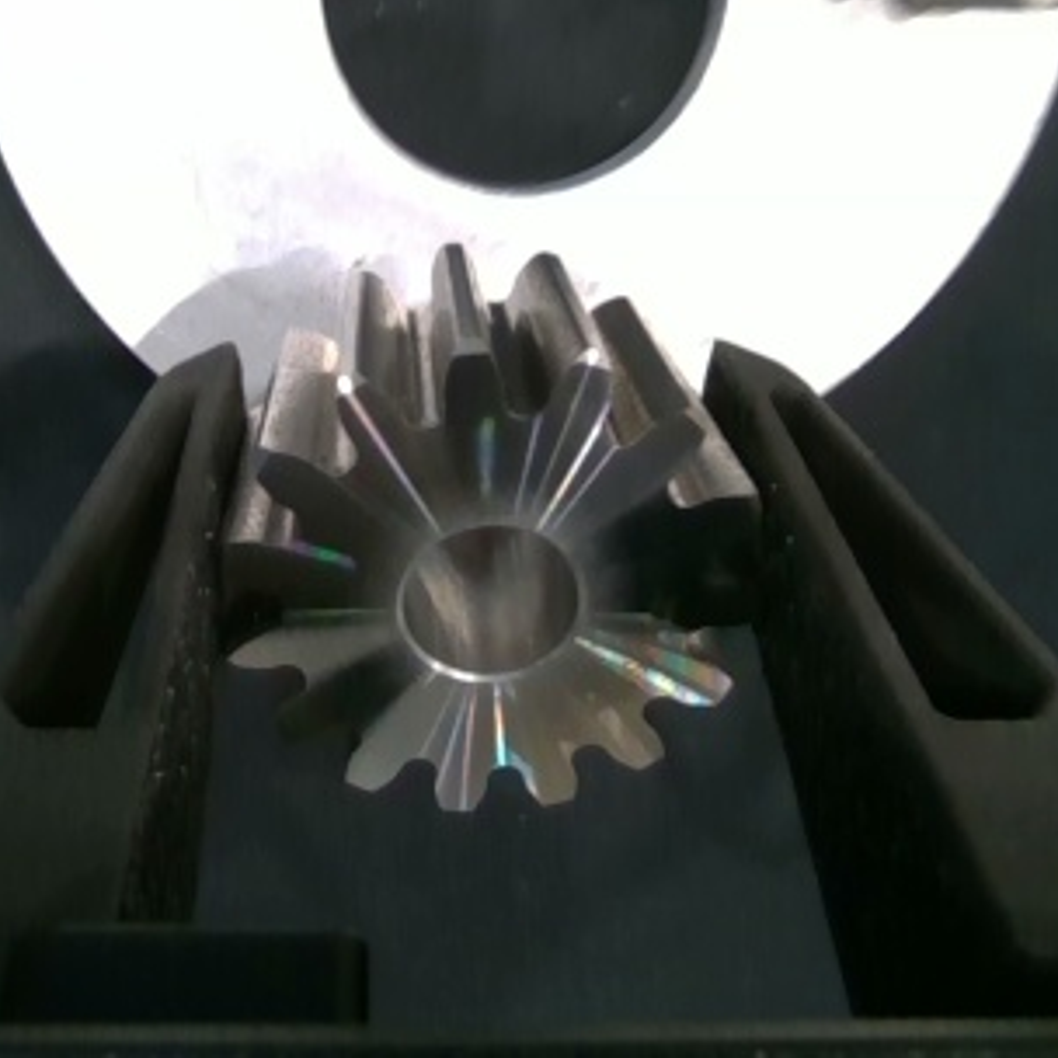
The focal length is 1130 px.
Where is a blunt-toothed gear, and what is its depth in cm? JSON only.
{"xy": [485, 468], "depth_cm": 9.7}
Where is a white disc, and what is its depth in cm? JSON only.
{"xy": [207, 172], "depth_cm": 14.4}
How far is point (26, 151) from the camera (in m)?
0.14
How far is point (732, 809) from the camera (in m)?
0.19
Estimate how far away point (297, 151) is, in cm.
14.3
